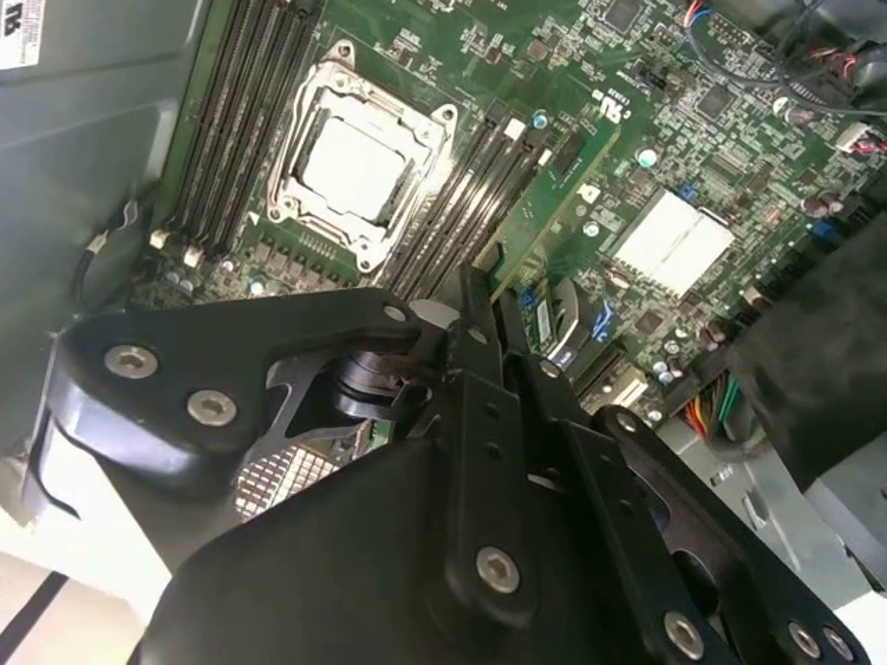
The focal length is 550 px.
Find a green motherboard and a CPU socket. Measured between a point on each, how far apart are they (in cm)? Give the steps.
Green motherboard: pixel (604, 75), depth ~ 24.8 cm
CPU socket: pixel (362, 155), depth ~ 27.2 cm
Offset across the image ~ 11.7 cm
Depth offset = 27.2 - 24.8 = 2.4 cm
Total distance = sqrt(offset across the image**2 + depth offset**2) = sqrt(11.7**2 + 2.4**2) = 11.9 cm
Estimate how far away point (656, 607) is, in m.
0.068
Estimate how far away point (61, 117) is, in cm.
19.8
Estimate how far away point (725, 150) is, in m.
0.258
